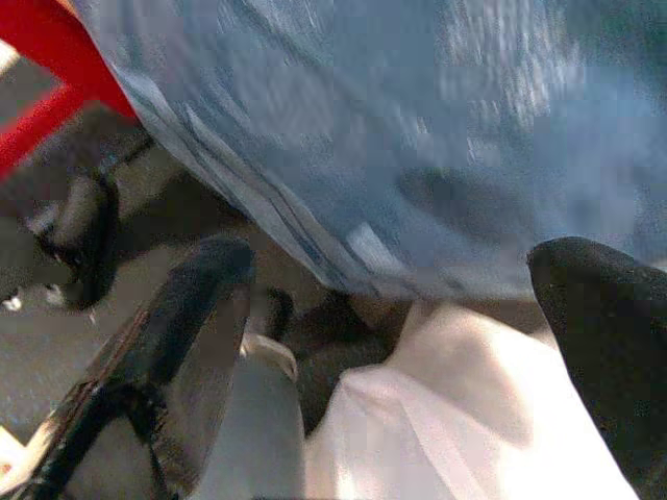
<question>What's the as-the-crow-flies distance from the point at (503, 143) to the point at (592, 409)?
Options: 3.1 inches | 5.6 inches</question>
<answer>3.1 inches</answer>
<question>What's the as-the-crow-flies distance from the point at (291, 101) to the point at (89, 266)?
Options: 13.2 inches | 19.9 inches</question>
<answer>19.9 inches</answer>
<question>What's the as-the-crow-flies distance from the point at (626, 29) to the point at (624, 361)?
Options: 1.4 inches | 3.0 inches</question>
<answer>3.0 inches</answer>
<question>The point at (626, 29) — depth?
Options: 1.6 inches | 3.8 inches | 1.1 inches | 2.5 inches</question>
<answer>3.8 inches</answer>
<question>I'd like the distance from the camera to the point at (610, 341).
Options: 3.0 inches | 1.2 inches | 1.9 inches</question>
<answer>3.0 inches</answer>
<question>Tell me which of the point at (592, 409) and the point at (291, 101) is more distant from the lens.
Options: the point at (291, 101) | the point at (592, 409)</question>
<answer>the point at (291, 101)</answer>
<question>Find out if the point at (503, 143) is farther than 3 inches from the camera
Options: No | Yes</question>
<answer>Yes</answer>
<question>Work out how far the point at (624, 361) is from the camera's viewpoint.
Options: 1.9 inches | 4.2 inches | 1.3 inches | 2.8 inches</question>
<answer>2.8 inches</answer>
